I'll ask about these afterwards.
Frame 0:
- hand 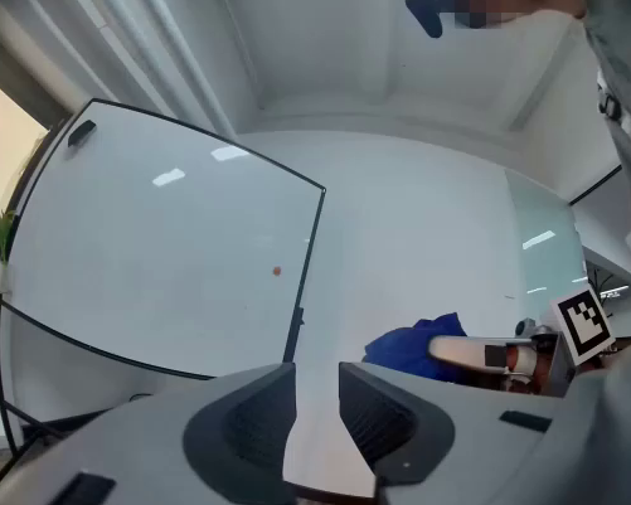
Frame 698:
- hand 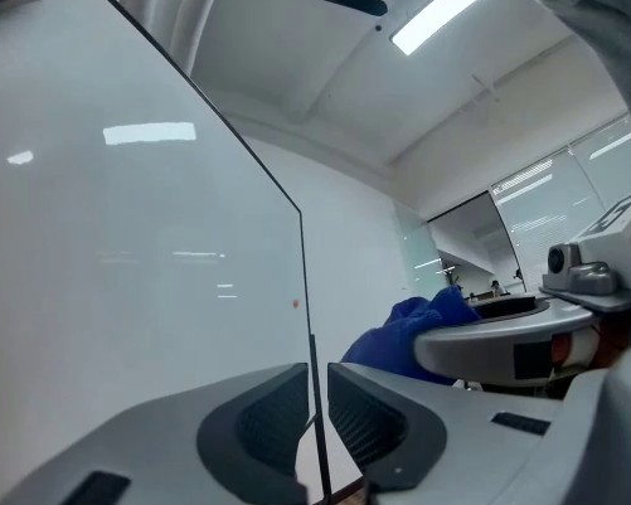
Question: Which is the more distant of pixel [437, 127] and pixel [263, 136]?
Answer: pixel [437, 127]

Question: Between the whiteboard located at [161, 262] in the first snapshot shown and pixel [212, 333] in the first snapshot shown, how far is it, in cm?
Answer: 29.5 centimetres

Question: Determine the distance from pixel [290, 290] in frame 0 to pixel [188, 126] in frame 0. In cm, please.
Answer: 80.6 centimetres

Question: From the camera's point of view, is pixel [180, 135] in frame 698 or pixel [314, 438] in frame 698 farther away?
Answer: pixel [314, 438] in frame 698

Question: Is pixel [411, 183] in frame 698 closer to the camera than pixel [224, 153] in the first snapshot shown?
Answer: no

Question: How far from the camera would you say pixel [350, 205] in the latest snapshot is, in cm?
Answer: 160.2 centimetres

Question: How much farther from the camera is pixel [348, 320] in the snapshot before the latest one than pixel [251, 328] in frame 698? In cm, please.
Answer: 52.2 centimetres

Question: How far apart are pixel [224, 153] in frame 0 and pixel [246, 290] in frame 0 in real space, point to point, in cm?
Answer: 56.1 centimetres

